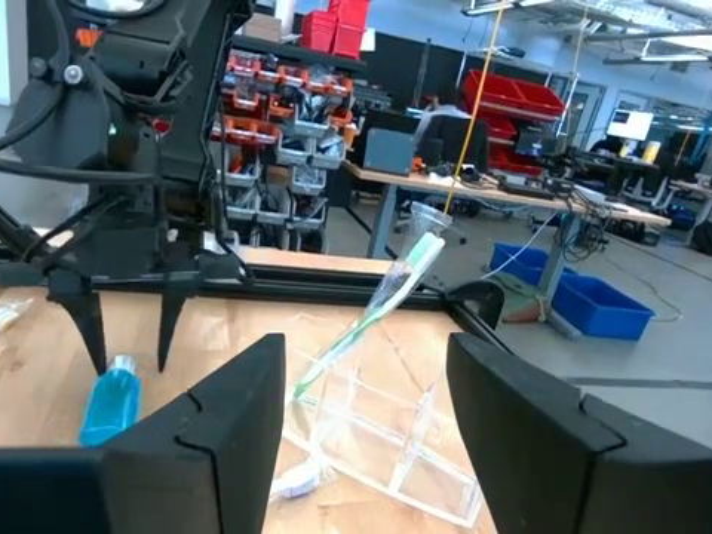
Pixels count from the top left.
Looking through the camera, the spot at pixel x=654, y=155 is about 4.8 m away.
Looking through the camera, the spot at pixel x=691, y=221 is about 5.4 m away.
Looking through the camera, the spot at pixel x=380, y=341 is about 0.6 m away.
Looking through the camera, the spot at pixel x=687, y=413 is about 2.3 m away.
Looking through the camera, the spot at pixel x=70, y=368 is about 0.4 m away.
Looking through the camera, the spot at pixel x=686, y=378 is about 2.7 m away.
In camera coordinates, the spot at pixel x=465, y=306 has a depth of 0.7 m.
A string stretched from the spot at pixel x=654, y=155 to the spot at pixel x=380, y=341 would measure 5.3 m.
